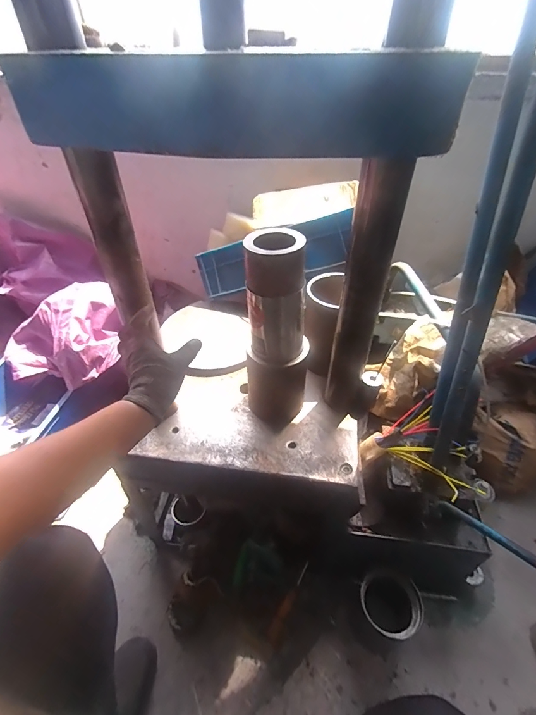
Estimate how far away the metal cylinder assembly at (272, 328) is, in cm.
59.7
